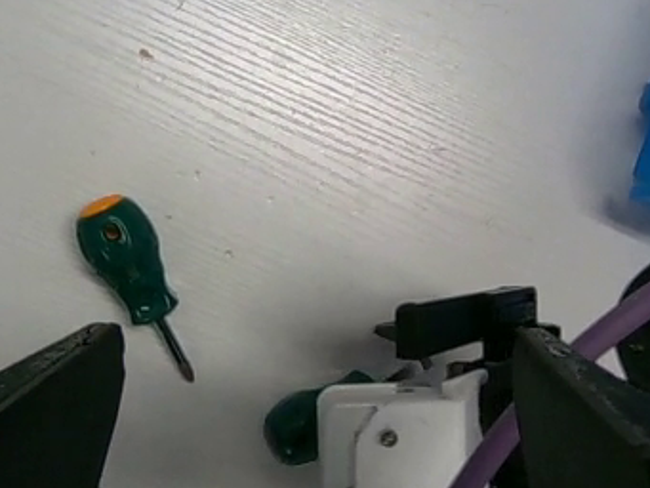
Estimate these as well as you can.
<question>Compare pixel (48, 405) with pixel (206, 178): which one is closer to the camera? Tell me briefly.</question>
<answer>Looks like pixel (48, 405).</answer>
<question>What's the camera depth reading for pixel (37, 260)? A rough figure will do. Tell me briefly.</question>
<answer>36 cm or so.</answer>
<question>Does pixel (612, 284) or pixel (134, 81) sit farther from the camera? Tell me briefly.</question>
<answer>The more distant is pixel (612, 284).</answer>
